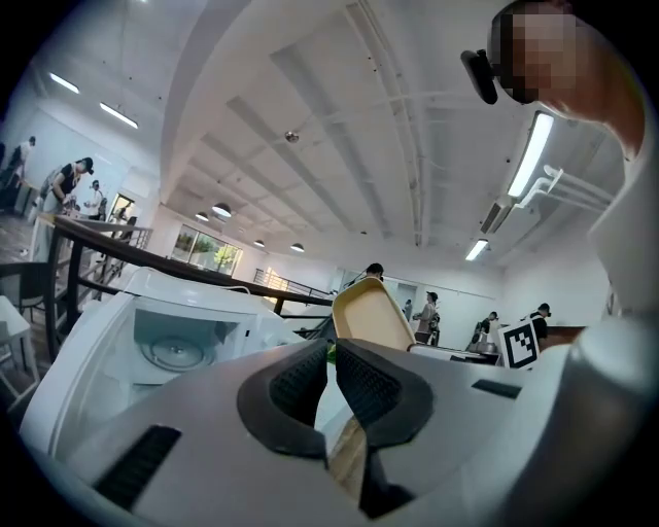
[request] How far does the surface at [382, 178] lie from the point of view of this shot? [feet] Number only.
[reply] 10.0
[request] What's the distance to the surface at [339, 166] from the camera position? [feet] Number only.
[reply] 10.4
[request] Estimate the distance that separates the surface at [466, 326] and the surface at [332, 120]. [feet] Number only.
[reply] 21.0
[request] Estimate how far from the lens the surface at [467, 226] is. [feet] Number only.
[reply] 10.1
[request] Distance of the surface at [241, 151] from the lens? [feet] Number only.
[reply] 10.5
